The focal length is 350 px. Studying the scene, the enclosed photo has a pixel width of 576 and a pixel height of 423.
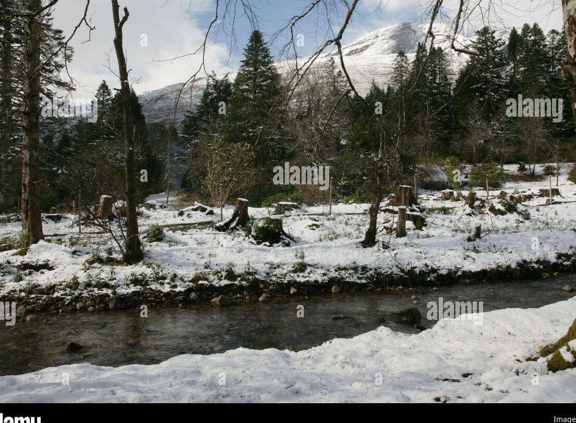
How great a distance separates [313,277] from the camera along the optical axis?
9283mm

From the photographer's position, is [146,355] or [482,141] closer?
[146,355]

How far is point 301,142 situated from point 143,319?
5.24 metres

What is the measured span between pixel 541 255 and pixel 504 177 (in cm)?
2693

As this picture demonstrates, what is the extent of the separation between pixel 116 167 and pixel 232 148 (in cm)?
692

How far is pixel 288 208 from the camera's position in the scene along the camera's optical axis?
19.5 m

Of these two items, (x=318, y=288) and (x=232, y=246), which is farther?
(x=232, y=246)

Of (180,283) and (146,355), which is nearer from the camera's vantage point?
(146,355)

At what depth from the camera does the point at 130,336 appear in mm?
6417

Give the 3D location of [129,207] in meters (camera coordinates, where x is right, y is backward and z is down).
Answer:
(-4.16, -9.45, -0.13)

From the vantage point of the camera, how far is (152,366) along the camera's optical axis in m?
4.09

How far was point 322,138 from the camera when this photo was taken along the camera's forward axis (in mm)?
4718

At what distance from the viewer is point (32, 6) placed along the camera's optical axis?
6224mm

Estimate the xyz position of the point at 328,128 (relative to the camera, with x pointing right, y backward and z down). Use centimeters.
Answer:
(67, -573, -137)

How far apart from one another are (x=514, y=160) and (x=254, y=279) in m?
41.1

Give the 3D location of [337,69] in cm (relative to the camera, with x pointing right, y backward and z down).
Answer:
(688, -4780, -1962)

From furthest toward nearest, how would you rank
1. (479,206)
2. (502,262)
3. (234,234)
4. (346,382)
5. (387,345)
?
(479,206) > (234,234) > (502,262) > (387,345) > (346,382)

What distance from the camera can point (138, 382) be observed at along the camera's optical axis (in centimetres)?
355

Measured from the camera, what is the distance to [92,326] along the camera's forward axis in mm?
6925

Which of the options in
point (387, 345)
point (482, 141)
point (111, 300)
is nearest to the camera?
point (387, 345)

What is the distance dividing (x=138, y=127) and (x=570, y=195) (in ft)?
140

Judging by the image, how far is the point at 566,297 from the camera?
7704mm
